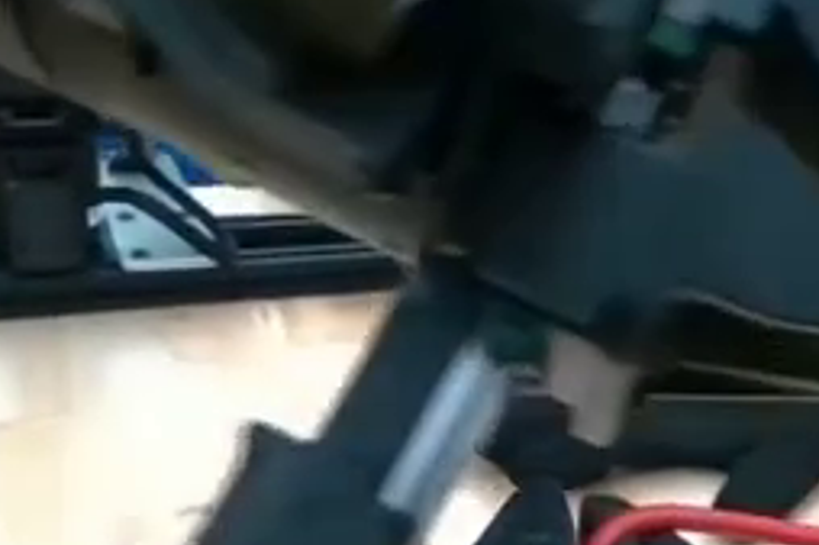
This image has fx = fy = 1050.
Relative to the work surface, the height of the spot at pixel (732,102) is 19.6 cm.
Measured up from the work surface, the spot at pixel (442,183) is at 18.5 cm.
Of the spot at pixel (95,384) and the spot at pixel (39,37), the spot at pixel (39,37) is higher.
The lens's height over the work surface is 22.3 cm.
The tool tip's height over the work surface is 15.8 cm.
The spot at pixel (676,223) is 18.5 cm above the work surface.
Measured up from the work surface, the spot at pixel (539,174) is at 18.7 cm.
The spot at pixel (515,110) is 19.3 cm above the work surface.
